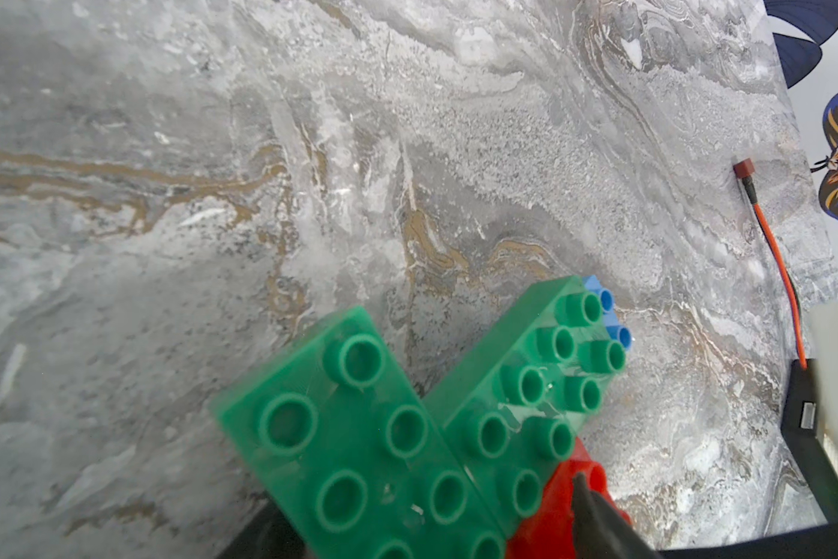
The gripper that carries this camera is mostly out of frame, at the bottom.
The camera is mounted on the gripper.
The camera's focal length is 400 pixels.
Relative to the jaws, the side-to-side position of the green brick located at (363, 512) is 13mm to the left.
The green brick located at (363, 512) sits 72mm from the camera.
